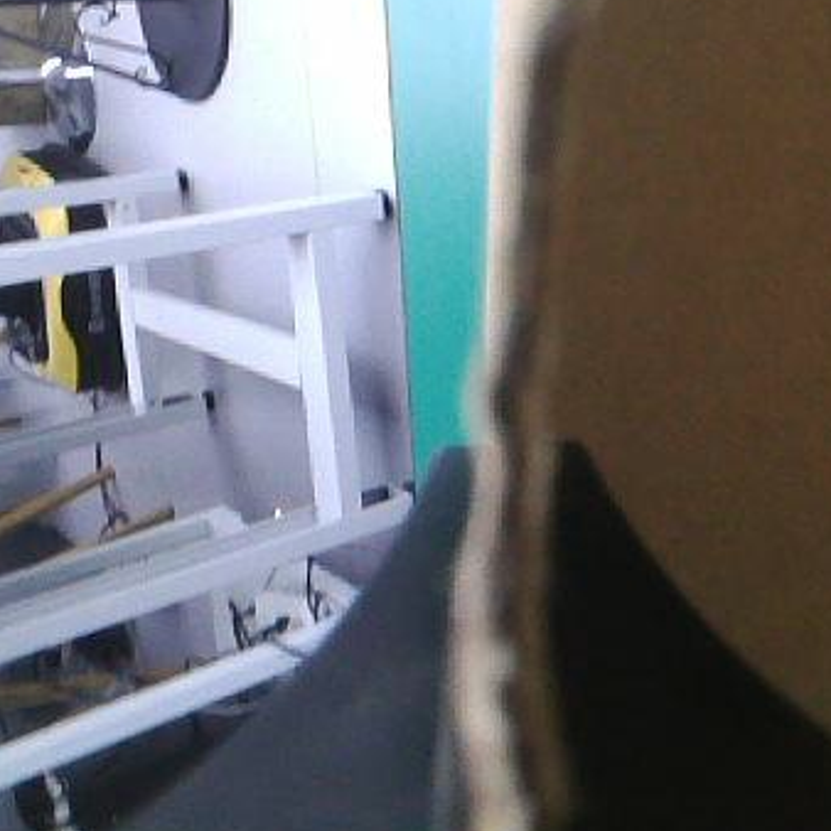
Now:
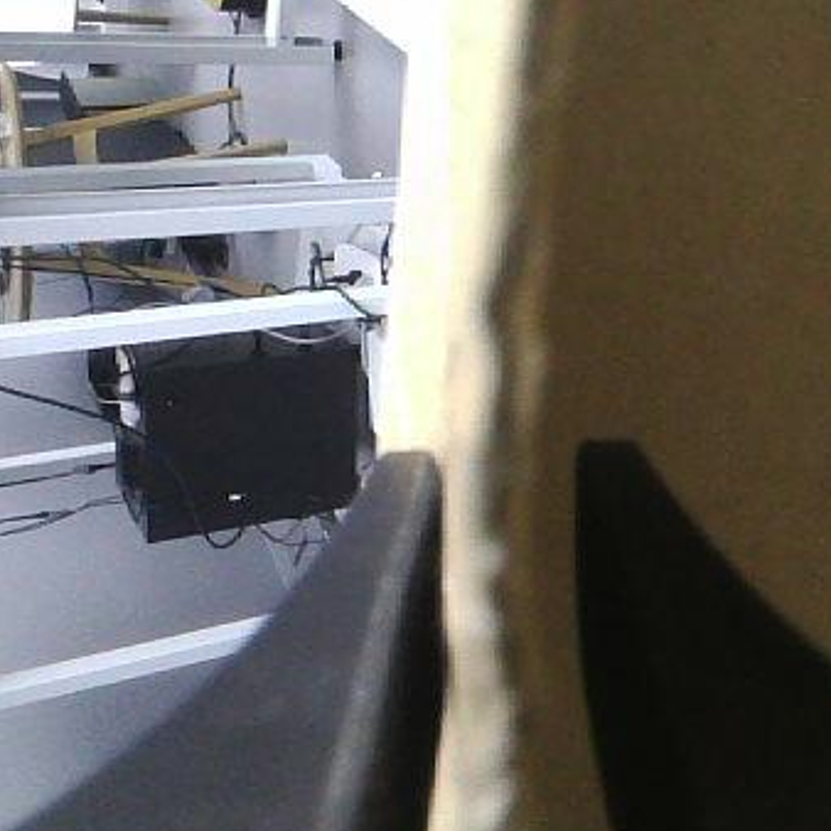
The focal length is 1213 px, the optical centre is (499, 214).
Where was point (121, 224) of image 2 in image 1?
[17, 640]
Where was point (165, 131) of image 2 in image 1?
[39, 532]
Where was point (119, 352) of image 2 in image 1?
[48, 778]
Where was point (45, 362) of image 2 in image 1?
out of view
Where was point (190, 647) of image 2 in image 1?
out of view
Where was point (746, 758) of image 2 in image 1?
on the gripper
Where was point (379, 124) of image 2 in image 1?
[271, 461]
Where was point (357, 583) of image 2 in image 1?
on the gripper
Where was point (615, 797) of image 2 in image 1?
on the gripper
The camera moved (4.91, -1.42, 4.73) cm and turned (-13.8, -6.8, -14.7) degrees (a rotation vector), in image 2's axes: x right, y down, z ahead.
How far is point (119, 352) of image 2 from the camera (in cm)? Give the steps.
Match in image 1: (48, 778)
Lens distortion: small
Corrected for the turn = (48, 778) rotated by (13.8, 6.8, 14.7) degrees = (149, 342)
Parallax in x = 149 − 119 = 30 px
Pixels from centre = 149 − 499 = -350 px
Depth = (focal length × move right − pixels from centre × move ahead) ÷ parallax = (1213 × 4.91 − (-350) × 4.73) ÷ 30 = (5955.83 − (-1655.5)) ÷ 30 = 7611.33 ÷ 30 = 253.7 cm
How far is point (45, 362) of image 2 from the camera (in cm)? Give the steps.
Match in image 1: out of view, so can't triangulate
Depth ≈ 250.3 cm
